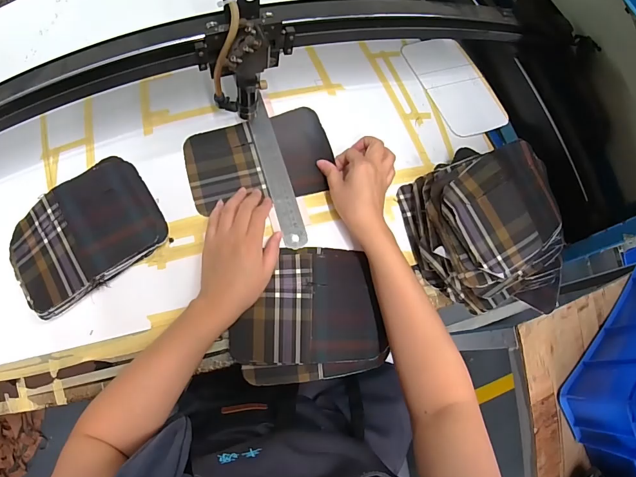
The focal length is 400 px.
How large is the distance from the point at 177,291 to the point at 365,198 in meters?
0.259

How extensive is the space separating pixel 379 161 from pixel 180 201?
0.265 m

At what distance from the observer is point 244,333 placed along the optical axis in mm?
461

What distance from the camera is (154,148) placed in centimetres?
51.2

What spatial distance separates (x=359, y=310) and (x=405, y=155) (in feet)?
0.780

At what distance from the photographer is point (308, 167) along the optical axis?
540 millimetres

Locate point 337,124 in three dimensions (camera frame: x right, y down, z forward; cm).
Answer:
(3.1, -16.4, 55.7)

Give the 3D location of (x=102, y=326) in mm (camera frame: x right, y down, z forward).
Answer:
(-267, 106, 433)

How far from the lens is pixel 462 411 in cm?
37.4

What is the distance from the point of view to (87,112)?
0.511 metres

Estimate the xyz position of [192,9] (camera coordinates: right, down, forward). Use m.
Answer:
(-0.203, -0.415, 0.595)

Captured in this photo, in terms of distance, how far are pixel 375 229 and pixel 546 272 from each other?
0.818ft

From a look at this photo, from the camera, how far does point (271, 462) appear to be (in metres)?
0.293

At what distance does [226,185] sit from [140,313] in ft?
0.659

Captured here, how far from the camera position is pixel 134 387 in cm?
36.2

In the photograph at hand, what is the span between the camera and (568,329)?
0.581 m

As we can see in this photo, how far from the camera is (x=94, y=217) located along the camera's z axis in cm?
42.7

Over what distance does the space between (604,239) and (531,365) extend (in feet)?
0.761
